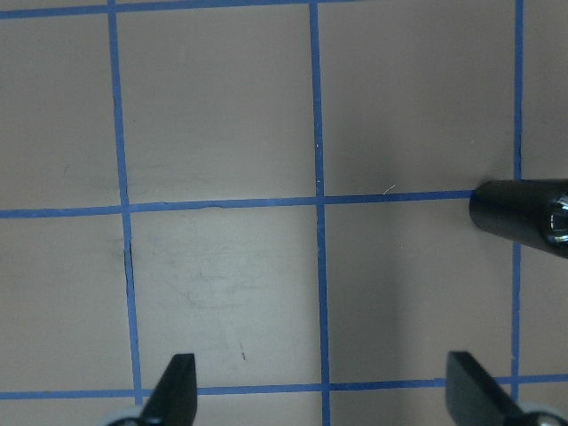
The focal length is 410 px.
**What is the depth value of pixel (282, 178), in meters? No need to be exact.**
Approximately 0.50 meters.

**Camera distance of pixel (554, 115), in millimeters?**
Depth: 492 millimeters.

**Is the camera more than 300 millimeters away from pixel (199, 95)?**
yes

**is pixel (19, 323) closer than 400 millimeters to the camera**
no

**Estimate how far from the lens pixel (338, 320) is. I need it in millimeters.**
516 millimeters.

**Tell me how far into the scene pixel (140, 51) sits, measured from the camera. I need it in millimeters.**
491 millimeters from the camera.

